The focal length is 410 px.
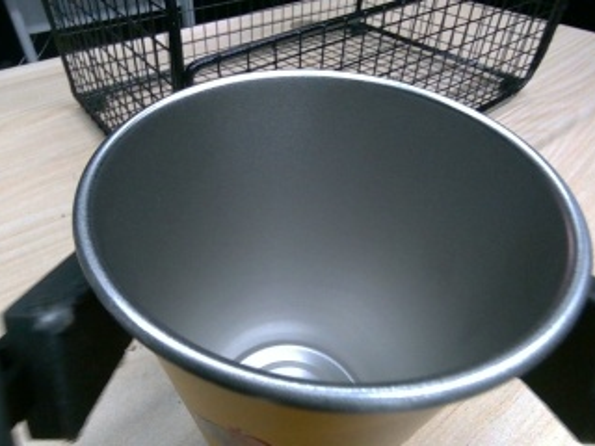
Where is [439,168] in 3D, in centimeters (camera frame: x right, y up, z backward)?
(3.1, 1.2, -9.2)

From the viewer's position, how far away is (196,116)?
0.282ft

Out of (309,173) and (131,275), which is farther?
(309,173)

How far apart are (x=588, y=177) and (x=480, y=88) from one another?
0.425 ft

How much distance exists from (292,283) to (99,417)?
0.09 metres

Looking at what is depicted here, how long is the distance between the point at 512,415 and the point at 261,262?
0.381ft

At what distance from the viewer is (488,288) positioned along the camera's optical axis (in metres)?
0.08

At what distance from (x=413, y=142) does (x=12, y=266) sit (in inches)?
7.89

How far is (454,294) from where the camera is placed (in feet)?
0.30

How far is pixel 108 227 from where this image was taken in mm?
66

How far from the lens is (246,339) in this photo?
0.13m

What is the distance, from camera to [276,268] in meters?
0.12

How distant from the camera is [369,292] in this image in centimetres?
11.8

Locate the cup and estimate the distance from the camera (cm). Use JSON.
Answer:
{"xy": [331, 251], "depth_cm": 11.9}

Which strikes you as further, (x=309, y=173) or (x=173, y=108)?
(x=309, y=173)

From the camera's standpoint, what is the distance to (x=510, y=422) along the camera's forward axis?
0.15 meters

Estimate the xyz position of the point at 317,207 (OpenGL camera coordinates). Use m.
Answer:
(0.005, 0.004, -0.110)

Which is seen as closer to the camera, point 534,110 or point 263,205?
point 263,205
